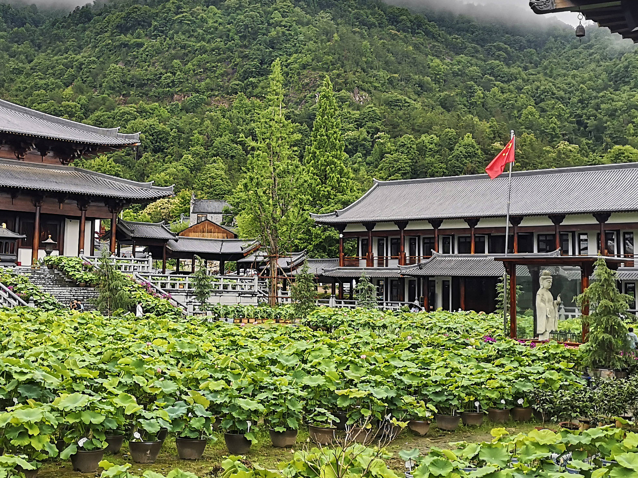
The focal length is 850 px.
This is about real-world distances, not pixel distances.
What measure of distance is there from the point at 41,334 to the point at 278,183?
17213 mm

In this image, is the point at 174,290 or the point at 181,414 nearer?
the point at 181,414

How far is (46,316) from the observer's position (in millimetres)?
15773

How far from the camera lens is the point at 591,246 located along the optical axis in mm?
33995

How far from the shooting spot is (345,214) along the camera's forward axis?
40805 mm

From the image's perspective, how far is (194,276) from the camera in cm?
2502

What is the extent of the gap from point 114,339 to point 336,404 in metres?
4.23

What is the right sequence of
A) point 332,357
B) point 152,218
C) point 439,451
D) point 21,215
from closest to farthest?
1. point 439,451
2. point 332,357
3. point 21,215
4. point 152,218

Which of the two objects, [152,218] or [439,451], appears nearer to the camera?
[439,451]

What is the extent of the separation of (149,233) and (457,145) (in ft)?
118

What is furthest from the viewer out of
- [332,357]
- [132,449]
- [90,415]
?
[332,357]

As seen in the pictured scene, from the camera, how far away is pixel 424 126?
78688 mm

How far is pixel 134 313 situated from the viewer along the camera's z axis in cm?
2205

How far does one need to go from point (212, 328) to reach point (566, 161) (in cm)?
5371

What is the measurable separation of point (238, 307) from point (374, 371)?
15356 mm

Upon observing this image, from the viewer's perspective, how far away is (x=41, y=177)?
3193 centimetres

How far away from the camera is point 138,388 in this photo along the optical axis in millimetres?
8545

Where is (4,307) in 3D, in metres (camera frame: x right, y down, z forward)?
(-7.13, 1.56, 18.92)

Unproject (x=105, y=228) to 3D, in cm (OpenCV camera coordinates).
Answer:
(-916, -45, 3580)

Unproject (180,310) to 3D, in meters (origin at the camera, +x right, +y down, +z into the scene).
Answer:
(-3.77, 1.91, 22.97)

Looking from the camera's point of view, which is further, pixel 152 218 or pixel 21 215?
pixel 152 218

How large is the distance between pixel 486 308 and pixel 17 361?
93.1ft

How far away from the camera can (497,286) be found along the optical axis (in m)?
33.1
